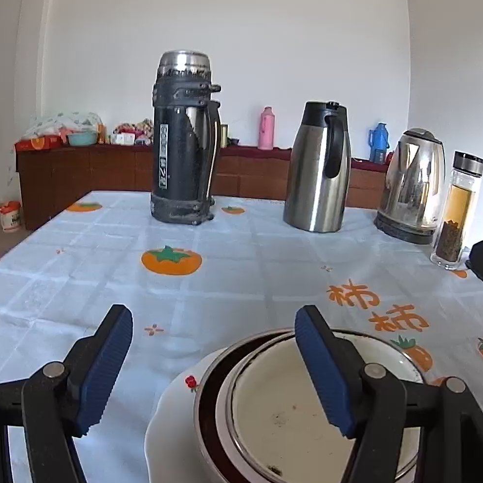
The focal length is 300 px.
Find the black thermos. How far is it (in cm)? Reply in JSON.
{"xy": [185, 139], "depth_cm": 52.5}
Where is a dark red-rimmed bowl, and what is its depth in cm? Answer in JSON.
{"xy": [209, 403], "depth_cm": 12.6}
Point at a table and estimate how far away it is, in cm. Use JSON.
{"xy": [53, 286], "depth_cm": 34.4}
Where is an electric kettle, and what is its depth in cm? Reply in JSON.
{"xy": [412, 188], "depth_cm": 54.8}
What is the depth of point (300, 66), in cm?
222.5
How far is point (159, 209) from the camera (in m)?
0.581
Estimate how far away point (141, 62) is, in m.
2.312
